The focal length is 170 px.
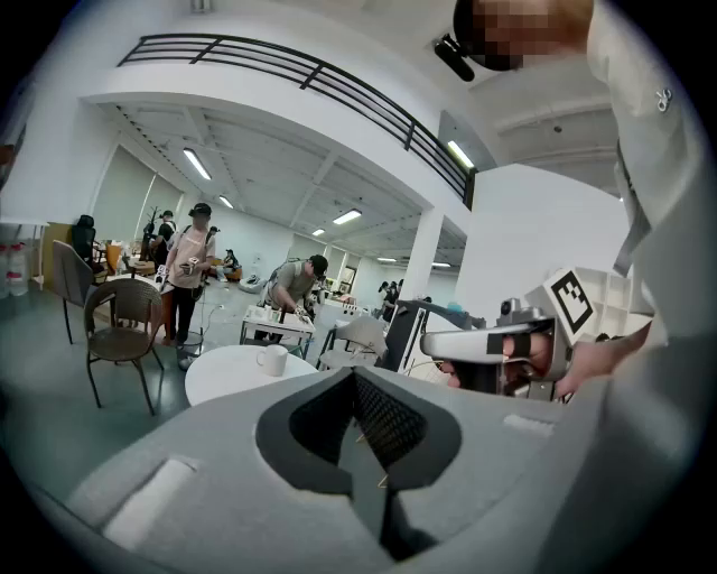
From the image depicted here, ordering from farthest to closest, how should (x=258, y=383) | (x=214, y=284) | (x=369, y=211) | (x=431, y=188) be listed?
1. (x=214, y=284)
2. (x=369, y=211)
3. (x=431, y=188)
4. (x=258, y=383)

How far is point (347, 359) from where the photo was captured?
132.2 centimetres

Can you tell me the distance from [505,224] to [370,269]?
4.265 metres

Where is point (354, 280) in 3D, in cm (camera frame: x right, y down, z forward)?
(-1.7, -12.6, 577.8)

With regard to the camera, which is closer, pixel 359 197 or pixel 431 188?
pixel 431 188

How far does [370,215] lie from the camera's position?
371.6 centimetres

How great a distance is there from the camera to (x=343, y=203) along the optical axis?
11.170 feet

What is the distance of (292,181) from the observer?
286.3 cm

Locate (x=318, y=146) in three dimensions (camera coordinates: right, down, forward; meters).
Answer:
(-0.471, -1.801, 1.825)

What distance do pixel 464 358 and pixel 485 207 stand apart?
3357 mm

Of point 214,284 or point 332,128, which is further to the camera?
point 214,284

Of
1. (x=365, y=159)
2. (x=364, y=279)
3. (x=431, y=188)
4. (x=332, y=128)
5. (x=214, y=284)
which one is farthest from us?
(x=364, y=279)

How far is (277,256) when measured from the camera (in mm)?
5131

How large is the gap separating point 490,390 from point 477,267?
2845mm

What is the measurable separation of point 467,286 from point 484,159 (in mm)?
2654

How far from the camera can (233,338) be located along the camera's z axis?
2179 millimetres

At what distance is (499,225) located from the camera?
6.879 feet

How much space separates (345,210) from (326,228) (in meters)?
1.585

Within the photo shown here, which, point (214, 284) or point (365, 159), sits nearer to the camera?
point (365, 159)

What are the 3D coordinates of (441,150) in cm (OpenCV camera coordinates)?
(148.0, -228.1, 226.0)

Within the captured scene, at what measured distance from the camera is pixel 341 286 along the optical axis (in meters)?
5.486

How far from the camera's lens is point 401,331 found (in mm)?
1522

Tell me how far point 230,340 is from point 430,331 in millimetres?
2605
